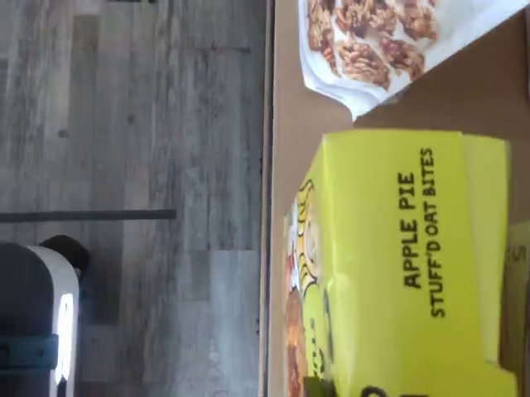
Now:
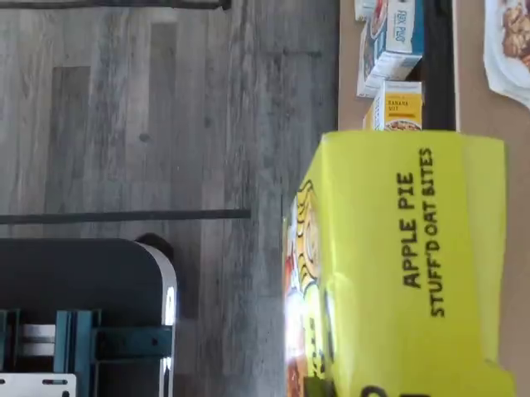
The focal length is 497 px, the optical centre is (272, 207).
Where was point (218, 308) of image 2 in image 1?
[140, 313]
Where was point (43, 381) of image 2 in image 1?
out of view
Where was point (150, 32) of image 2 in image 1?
[72, 24]
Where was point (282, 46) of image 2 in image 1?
[211, 42]
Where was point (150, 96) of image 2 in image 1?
[71, 91]
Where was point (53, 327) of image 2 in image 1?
out of view
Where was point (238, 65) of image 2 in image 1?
[164, 60]
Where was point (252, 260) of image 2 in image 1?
[177, 263]
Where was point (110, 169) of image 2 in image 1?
[27, 167]
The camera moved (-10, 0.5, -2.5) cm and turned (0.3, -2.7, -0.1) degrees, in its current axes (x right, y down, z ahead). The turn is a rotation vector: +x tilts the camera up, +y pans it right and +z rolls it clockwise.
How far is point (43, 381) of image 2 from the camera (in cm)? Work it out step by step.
Same point in image 1: out of view, so can't triangulate
Estimated depth ~ 60.3 cm
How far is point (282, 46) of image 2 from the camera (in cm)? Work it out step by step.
Same point in image 1: (211, 42)
Lens distortion: small
With the camera's turn undone = (211, 42) rotated by (-0.3, 2.7, 0.1) degrees = (235, 46)
Shift in x = 235 - 282 = -47 px
Pixels from centre = 235 - 272 = -37 px
Depth = (focal length * move right - pixels from centre * move ahead) / shift = (497 * (-10) - (-37) * (-2.5)) / (-47) = (-4970 - 92.5) / (-47) = -5062.5 / (-47) = 107.7 cm
